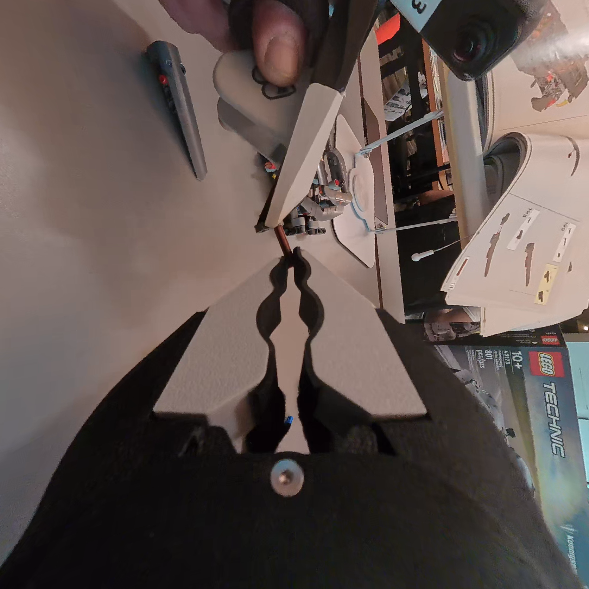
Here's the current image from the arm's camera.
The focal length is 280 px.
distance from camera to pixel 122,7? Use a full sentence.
Measured from the camera, pixel 122,7 is 170mm away.
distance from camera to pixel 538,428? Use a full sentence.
Measured from the camera, pixel 538,428 is 485mm away.
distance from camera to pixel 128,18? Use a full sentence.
Measured from the camera, pixel 128,18 is 173mm away.
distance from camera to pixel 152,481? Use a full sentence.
Measured from the camera, pixel 152,481 is 50mm away.
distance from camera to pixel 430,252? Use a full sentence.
Measured from the camera, pixel 430,252 is 368mm away.
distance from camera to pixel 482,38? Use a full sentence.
Measured from the camera, pixel 482,38 is 152mm away.
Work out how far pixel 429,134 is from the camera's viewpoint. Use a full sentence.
The distance between the camera and pixel 429,134 comes out to 1715mm.
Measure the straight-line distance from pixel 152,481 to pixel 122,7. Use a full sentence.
A straight line from pixel 152,481 to pixel 122,7 would be 261mm long.
